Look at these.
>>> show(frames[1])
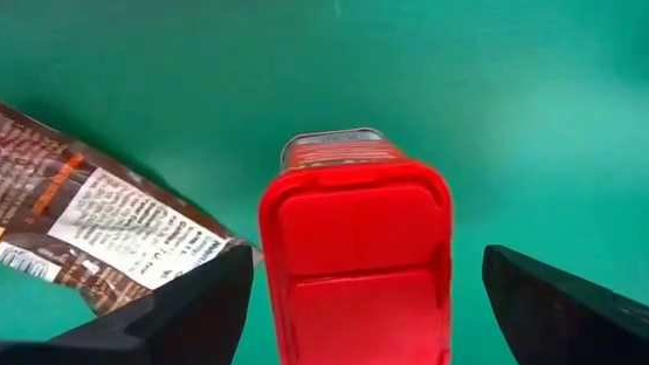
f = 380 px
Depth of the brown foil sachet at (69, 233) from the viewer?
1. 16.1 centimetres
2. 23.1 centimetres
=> 1.
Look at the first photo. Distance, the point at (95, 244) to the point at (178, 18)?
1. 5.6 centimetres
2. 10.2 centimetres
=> 2.
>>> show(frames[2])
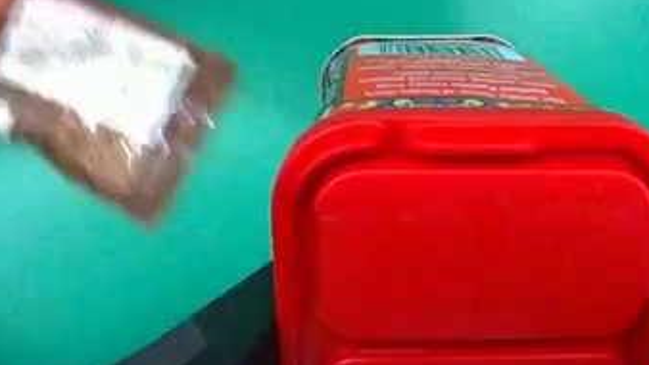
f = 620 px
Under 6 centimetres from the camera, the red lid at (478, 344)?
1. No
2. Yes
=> 1.
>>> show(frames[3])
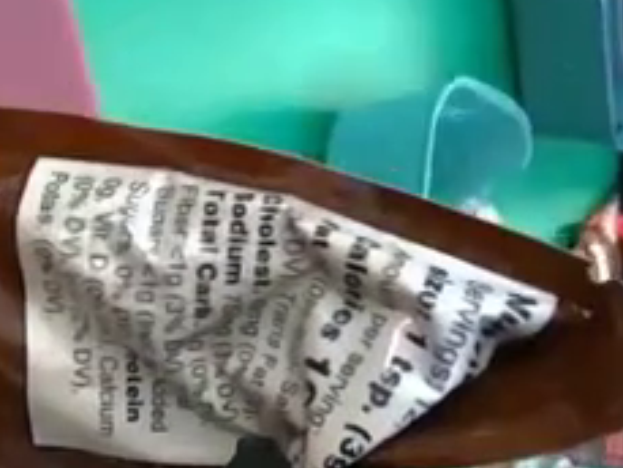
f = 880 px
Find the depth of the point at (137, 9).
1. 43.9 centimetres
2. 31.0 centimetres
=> 2.
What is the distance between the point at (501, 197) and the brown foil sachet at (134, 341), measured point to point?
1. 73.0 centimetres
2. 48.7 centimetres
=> 2.
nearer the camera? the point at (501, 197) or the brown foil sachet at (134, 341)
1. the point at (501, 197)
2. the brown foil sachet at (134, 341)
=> 2.
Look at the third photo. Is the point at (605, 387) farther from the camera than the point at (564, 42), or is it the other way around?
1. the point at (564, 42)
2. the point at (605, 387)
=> 1.
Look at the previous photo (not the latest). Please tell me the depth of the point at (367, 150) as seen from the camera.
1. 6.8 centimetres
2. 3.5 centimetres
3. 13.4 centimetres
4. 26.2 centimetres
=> 1.
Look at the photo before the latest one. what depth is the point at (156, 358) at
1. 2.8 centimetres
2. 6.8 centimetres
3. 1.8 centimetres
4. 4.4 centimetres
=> 2.
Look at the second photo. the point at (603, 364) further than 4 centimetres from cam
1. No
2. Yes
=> 2.
